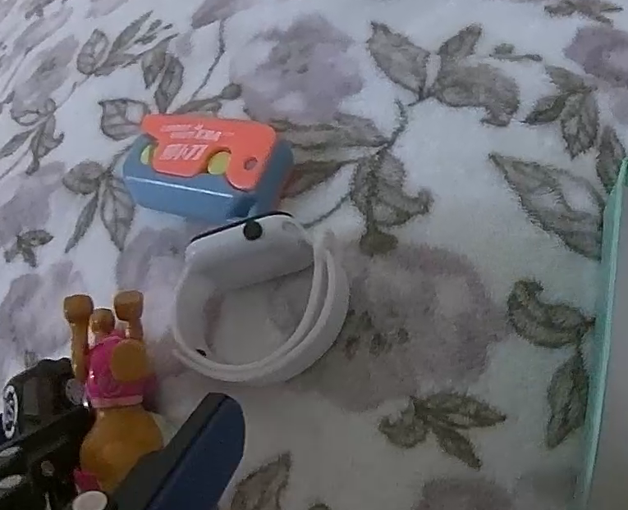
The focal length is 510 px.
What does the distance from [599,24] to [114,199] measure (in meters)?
0.23

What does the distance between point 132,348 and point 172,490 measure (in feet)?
0.24

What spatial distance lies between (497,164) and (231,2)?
0.19 meters

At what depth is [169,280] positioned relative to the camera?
192 mm

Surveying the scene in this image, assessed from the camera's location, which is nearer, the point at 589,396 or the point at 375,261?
the point at 589,396

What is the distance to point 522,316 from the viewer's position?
14.6 cm

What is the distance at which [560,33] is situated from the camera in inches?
7.39

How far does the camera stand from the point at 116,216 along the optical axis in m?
0.21

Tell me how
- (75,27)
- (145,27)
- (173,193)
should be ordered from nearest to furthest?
1. (173,193)
2. (145,27)
3. (75,27)

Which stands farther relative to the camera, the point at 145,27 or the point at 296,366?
the point at 145,27

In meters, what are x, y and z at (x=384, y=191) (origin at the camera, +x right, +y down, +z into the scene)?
(0.025, -0.023, 0.179)

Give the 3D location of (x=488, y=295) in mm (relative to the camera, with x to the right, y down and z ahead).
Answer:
(54, 13, 152)

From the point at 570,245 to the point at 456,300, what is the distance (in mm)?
43

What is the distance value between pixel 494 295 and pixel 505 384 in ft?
0.09

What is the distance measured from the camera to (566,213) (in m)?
0.15

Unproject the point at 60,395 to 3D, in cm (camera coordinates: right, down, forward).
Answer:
(-8.9, 4.6, 15.3)

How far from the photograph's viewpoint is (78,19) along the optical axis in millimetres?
326

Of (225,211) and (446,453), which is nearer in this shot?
(446,453)

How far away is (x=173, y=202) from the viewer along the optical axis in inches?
7.59

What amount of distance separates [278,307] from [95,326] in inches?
2.52

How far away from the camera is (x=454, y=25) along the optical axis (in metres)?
0.21

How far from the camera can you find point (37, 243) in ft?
0.74

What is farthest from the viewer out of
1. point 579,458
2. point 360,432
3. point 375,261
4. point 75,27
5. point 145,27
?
point 75,27
